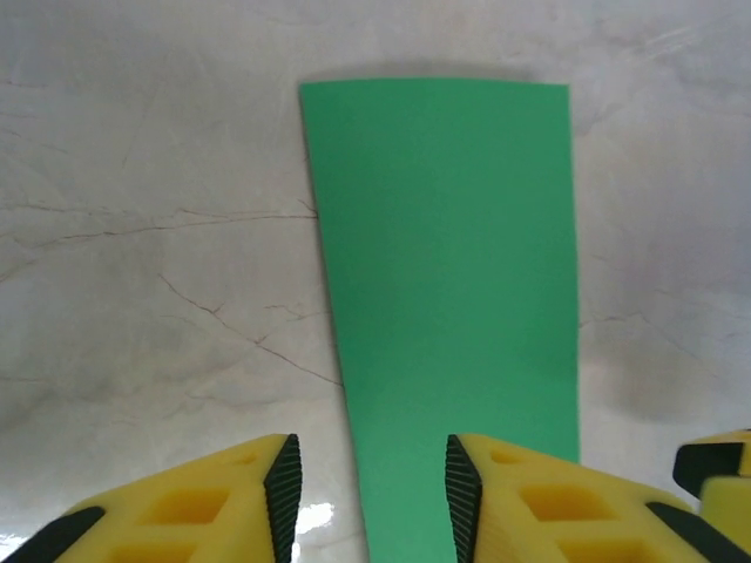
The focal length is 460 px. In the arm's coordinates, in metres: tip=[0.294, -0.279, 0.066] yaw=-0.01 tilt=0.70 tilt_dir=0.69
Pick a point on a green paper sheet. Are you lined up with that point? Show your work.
Green paper sheet: at (441, 176)
Spot straight below the gripper: (285, 404)
Offset right in the picture: about 0.054 m
Offset up in the picture: about 0.069 m
Picture right, in the arm's axes = (cos(yaw), sin(yaw)) = (cos(-0.01), sin(-0.01)) = (1.000, -0.010)
Picture up, in the arm's axes = (-sin(yaw), cos(yaw)) = (0.010, 1.000)
Move = offset right * picture right + offset up * picture up = 0.054 * (1.000, -0.010) + 0.069 * (0.010, 1.000) = (0.055, 0.068) m
Goal = tip + move = (0.294, -0.279) + (0.055, 0.068) = (0.349, -0.211) m
Length of the move = sqrt(0.055^2 + 0.068^2) = 0.087 m
Lined up (within 0.02 m)? 0.087 >= 0.02, so no
